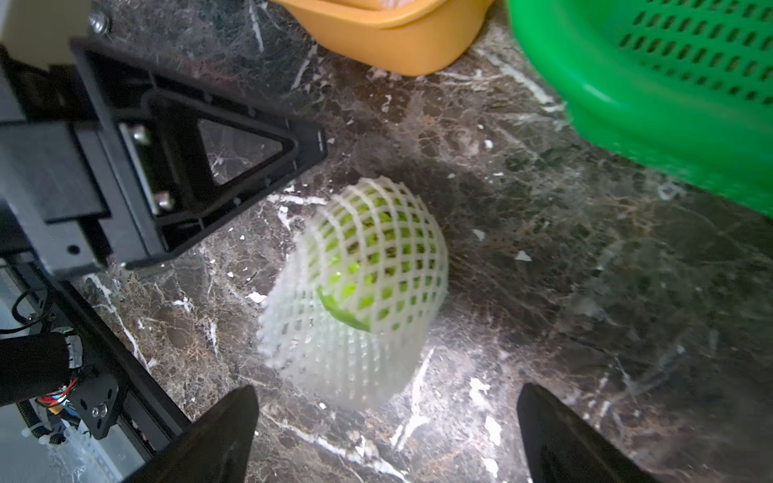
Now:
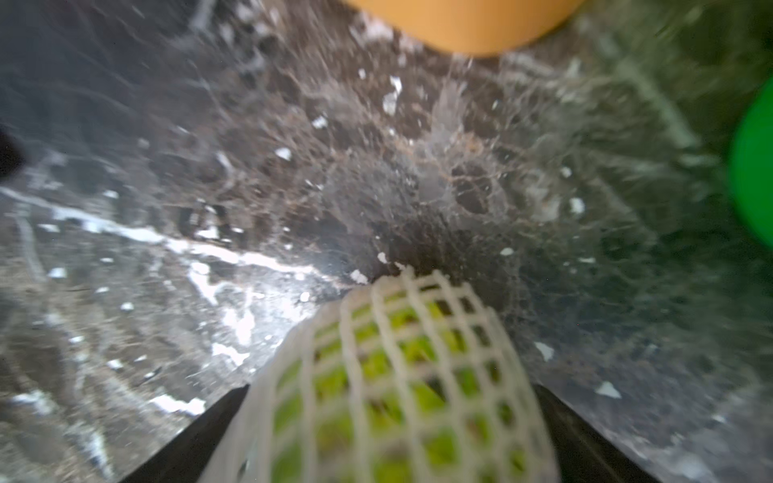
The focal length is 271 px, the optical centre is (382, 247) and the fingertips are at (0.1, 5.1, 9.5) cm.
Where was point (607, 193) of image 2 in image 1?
[505, 134]
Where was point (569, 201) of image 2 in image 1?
[483, 142]
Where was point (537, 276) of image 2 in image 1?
[470, 188]
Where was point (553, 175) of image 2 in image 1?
[473, 129]
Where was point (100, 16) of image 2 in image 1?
[250, 89]
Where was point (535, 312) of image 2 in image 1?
[471, 210]
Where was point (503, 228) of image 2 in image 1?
[448, 162]
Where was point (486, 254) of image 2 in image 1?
[440, 178]
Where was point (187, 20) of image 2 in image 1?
[290, 85]
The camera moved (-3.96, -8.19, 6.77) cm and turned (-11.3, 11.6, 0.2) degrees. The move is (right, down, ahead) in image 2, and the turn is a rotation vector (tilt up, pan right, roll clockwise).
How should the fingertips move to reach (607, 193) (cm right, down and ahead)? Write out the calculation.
Same point in image 1: (505, 134)
Lens distortion: small
Corrected for the turn = (505, 134) rotated by (11.3, -11.6, -0.2) degrees = (452, 75)
Shift in x = 452 - 607 = -155 px
Pixels from centre = 452 - 382 = 70 px
Depth = (focal length · move right - pixels from centre · move ahead) / shift = (271 · (-3.96) - 70 · 6.77) / (-155) = (-1073.16 - 473.9) / (-155) = -1547.06 / (-155) = 10.0 cm
Right of the camera = (x - centre x) · depth / focal length = (607 - 382) · 10.0 / 271 = 8.3 cm
Down from the camera = (y - centre y) · depth / focal length = (193 - 247) · 10.0 / 271 = -2.0 cm
From the fingertips = (right, down, depth) - fingertips = (8.3, -2.0, 10.0) - (0.1, 5.1, 9.5) = (8.2, -7.1, 0.5) cm
Between the fingers? no
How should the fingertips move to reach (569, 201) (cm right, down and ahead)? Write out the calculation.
Same point in image 1: (483, 142)
Lens distortion: small
Corrected for the turn = (483, 142) rotated by (11.3, -11.6, -0.2) degrees = (430, 82)
Shift in x = 430 - 569 = -139 px
Pixels from centre = 430 - 382 = 48 px
Depth = (focal length · move right - pixels from centre · move ahead) / shift = (271 · (-3.96) - 48 · 6.77) / (-139) = (-1073.16 - 324.96) / (-139) = -1398.12 / (-139) = 10.1 cm
Right of the camera = (x - centre x) · depth / focal length = (569 - 382) · 10.1 / 271 = 7.0 cm
Down from the camera = (y - centre y) · depth / focal length = (201 - 247) · 10.1 / 271 = -1.7 cm
From the fingertips = (right, down, depth) - fingertips = (7.0, -1.7, 10.1) - (0.1, 5.1, 9.5) = (6.9, -6.8, 0.6) cm
Between the fingers? no
